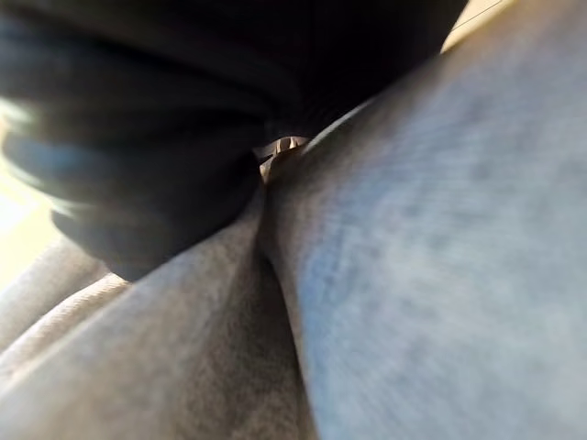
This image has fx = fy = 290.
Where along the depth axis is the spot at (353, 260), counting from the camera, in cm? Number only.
6.2
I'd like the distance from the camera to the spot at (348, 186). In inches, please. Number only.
2.7
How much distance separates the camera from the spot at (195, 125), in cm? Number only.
6.3
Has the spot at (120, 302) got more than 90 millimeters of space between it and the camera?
Nope
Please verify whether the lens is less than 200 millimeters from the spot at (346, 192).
Yep
